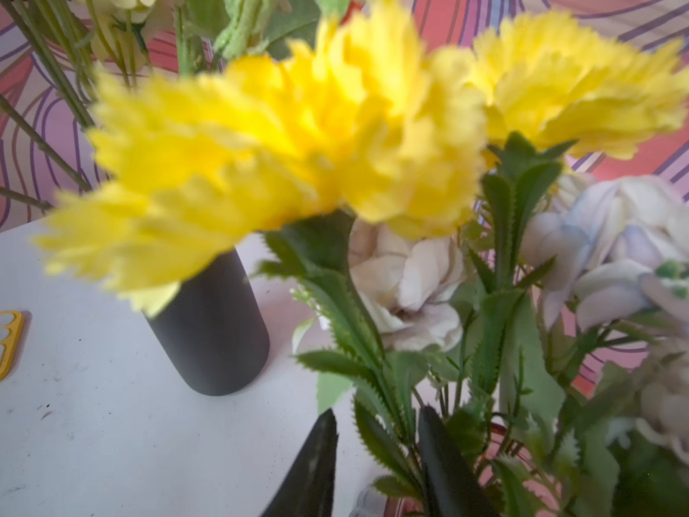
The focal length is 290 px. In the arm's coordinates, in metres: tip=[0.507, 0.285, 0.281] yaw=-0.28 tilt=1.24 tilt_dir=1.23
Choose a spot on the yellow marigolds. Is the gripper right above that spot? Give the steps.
Yellow marigolds: at (290, 147)
Where the gripper would land: (326, 512)
Gap right in the image ≈ -0.031 m
Gap up in the image ≈ 0.021 m
Image right, in the arm's axes = (cos(yaw), sin(yaw)) = (cos(-0.28), sin(-0.28)) = (0.961, -0.276)
Image up, in the arm's axes = (-sin(yaw), cos(yaw)) = (0.276, 0.961)
Move = gap right × image right + gap up × image up = -0.031 × (0.961, -0.276) + 0.021 × (0.276, 0.961) = (-0.024, 0.029) m
Goal = tip + move = (0.507, 0.285) + (-0.024, 0.029) = (0.483, 0.314) m
Distance to move = √((-0.024)² + 0.029²) = 0.038 m
Lined up (within 0.02 m)? 0.038 ≥ 0.02, so no
